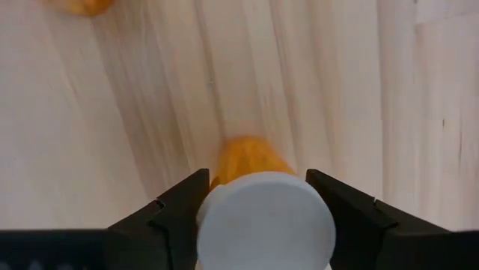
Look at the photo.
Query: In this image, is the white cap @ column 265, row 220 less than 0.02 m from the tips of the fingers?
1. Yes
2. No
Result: 2
